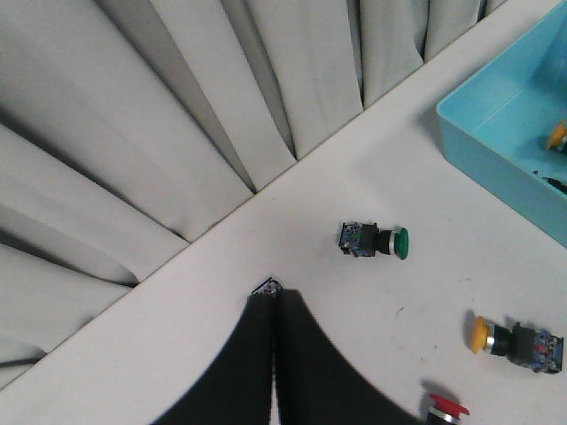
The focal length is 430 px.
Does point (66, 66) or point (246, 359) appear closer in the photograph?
point (246, 359)

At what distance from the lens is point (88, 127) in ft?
1.217

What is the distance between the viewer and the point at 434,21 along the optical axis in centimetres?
59.5

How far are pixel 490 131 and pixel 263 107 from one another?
300mm

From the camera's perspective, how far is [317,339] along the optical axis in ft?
0.270

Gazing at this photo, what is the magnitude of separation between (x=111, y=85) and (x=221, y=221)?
1.011 feet

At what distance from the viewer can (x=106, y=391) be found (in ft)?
1.833

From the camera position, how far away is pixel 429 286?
0.503m

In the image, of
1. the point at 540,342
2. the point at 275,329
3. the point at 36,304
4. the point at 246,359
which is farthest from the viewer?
the point at 36,304

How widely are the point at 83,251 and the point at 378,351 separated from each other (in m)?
0.355

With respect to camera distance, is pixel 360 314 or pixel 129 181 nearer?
pixel 129 181

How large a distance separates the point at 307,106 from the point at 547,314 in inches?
13.64

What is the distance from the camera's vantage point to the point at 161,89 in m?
0.391

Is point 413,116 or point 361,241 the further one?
point 413,116

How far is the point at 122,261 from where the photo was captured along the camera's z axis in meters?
0.537

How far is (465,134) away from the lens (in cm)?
46.9

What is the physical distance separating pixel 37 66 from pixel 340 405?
326mm

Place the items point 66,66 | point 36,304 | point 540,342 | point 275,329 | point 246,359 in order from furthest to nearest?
point 36,304 > point 540,342 > point 66,66 > point 275,329 > point 246,359

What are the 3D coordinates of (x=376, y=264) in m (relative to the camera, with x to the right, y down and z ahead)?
(0.115, 0.088, 0.534)

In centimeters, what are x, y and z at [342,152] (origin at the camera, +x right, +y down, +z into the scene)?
(8.4, -5.7, 62.0)

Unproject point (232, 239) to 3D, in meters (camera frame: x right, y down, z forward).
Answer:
(-0.072, 0.065, 0.608)

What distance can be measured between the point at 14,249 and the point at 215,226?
253 millimetres

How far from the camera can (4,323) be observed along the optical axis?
499 mm
